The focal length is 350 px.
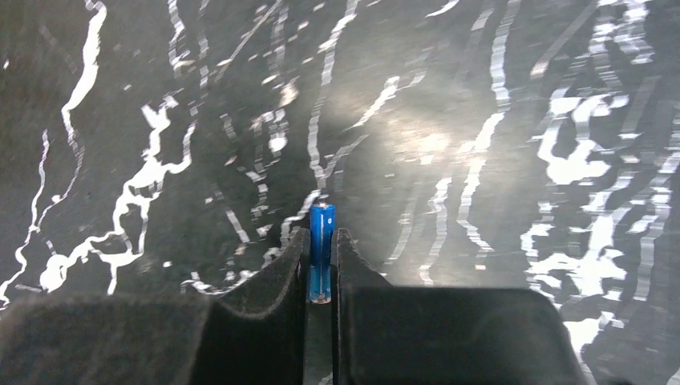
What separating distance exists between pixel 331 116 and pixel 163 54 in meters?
0.080

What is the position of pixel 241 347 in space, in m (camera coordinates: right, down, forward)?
(-0.014, 0.022, 0.049)

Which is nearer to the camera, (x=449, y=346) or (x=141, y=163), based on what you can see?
(x=449, y=346)

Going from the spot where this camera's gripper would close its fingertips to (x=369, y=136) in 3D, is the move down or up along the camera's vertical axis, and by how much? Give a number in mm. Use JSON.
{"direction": "up", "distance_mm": 45}

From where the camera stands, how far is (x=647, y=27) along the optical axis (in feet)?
0.491

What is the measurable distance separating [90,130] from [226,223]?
0.251ft

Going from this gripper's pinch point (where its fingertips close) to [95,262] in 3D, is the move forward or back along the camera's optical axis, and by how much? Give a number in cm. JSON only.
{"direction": "forward", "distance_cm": 2.2}

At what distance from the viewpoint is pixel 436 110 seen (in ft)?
0.514

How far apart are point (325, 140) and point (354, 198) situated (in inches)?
1.18

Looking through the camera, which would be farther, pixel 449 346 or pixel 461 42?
pixel 461 42

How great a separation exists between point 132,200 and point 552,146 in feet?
0.651

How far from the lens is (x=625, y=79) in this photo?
0.153 meters

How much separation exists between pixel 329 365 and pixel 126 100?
16.1cm

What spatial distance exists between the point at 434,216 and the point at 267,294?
0.106 meters

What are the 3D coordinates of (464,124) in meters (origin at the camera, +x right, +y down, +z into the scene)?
(0.056, -0.032, 0.157)

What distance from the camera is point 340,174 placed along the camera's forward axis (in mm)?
162

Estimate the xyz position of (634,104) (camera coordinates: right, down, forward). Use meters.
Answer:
(0.132, -0.041, 0.155)

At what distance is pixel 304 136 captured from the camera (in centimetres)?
16.0

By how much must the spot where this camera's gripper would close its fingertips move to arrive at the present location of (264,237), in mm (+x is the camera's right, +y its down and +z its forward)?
(-29, 2, 18)

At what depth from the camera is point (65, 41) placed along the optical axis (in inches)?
6.11

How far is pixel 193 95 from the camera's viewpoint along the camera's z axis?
6.21 inches

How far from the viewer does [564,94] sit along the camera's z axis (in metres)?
0.155

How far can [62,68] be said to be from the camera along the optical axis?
6.18 inches

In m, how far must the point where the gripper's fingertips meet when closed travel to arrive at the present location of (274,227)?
0.029
